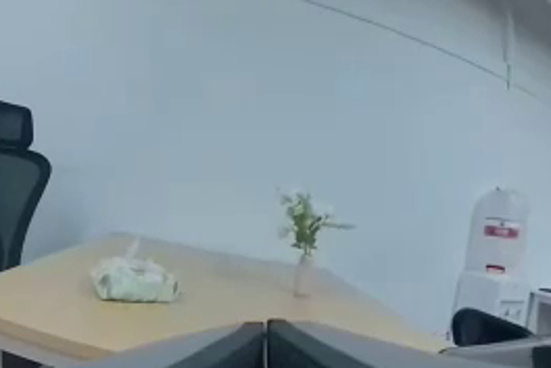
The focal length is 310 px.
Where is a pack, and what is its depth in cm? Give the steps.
Location: (132, 277)
Opposite edges: (92, 272), (172, 272)
Size in the image = 172 - 92 = 80 px
Actual size ~ 15.7 cm
Distance = focal length * actual size / size in the image = 310 * 15.7 / 80 = 60.8 cm
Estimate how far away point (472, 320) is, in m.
0.900
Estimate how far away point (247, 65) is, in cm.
148.0
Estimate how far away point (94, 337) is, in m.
0.394
